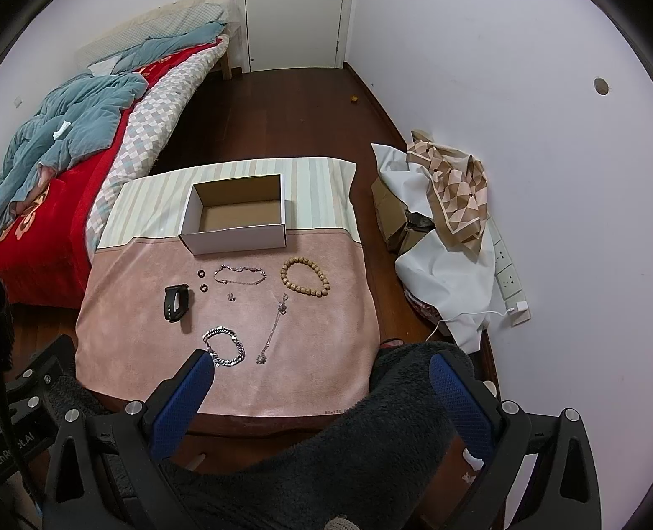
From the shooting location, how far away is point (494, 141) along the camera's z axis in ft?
2.076

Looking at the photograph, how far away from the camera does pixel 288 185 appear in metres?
0.534

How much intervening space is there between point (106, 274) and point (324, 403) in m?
0.492

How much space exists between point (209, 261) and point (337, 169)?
0.354 meters

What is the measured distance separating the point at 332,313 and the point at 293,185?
291mm

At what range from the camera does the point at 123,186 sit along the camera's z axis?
0.515 m

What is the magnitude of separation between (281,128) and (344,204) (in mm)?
1106

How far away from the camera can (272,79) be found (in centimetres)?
174.0

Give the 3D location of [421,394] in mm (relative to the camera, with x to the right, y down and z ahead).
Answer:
(121, 162, 281)

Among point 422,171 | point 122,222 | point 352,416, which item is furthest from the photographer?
point 422,171

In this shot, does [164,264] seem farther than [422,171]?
No

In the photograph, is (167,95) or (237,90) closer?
(167,95)

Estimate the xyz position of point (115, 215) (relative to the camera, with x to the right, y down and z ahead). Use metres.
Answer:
(-0.518, -0.131, 0.471)

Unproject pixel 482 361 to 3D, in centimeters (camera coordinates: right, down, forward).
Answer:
(58.4, 35.1, 78.3)

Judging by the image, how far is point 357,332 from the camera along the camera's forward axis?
40.2 cm

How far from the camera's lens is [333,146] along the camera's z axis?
1299 mm

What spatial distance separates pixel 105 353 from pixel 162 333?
0.478 feet

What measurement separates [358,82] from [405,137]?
0.933 meters

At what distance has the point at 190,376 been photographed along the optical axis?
0.082 metres

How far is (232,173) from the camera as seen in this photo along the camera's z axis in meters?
0.544

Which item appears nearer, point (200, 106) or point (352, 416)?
point (352, 416)

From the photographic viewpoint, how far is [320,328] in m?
0.399

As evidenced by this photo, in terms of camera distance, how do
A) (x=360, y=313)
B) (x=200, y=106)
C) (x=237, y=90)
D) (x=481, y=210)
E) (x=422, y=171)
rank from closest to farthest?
(x=360, y=313) → (x=481, y=210) → (x=422, y=171) → (x=200, y=106) → (x=237, y=90)
